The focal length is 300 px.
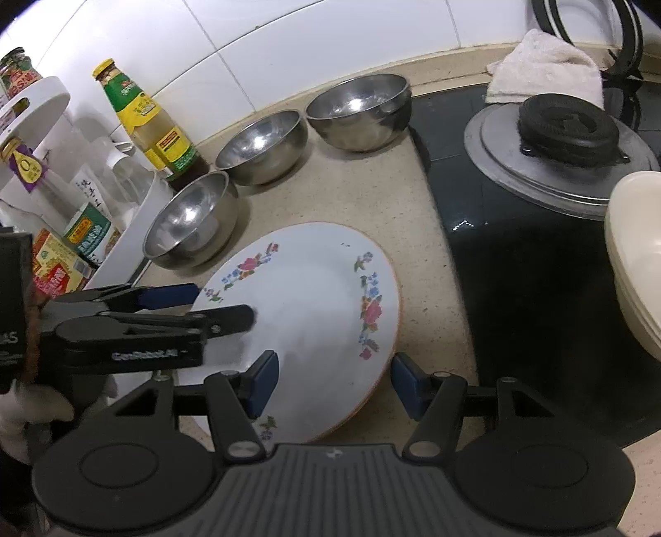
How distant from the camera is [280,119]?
334 mm

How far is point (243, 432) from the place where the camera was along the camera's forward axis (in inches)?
2.44

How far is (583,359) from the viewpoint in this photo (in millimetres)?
118

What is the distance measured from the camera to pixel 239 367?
0.662ft

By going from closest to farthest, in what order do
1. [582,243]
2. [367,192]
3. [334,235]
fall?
1. [582,243]
2. [334,235]
3. [367,192]

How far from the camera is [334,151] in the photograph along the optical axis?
33.0cm

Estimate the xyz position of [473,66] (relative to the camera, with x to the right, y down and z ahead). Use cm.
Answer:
(20.4, -32.0, 32.7)

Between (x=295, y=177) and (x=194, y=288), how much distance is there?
16.6 centimetres

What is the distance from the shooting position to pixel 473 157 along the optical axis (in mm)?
226

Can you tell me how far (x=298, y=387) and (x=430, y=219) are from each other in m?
0.152

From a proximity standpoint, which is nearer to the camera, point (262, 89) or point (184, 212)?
point (184, 212)

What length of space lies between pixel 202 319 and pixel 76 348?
8.1cm

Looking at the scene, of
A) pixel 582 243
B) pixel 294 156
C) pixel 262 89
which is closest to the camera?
pixel 582 243

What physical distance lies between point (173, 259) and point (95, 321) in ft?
0.391

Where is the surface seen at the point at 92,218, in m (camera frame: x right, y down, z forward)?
(-0.306, -0.087, 0.296)

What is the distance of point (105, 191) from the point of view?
0.334 m

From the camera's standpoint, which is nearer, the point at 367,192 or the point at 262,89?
the point at 367,192

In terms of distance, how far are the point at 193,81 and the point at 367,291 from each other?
43.6 centimetres

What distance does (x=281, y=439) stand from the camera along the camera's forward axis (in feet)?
0.501

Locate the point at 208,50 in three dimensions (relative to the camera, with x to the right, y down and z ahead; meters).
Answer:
(-0.183, -0.347, 0.323)

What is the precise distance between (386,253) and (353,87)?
0.724 feet

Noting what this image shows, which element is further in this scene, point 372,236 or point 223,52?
point 223,52

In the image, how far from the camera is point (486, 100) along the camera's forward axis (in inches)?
10.68
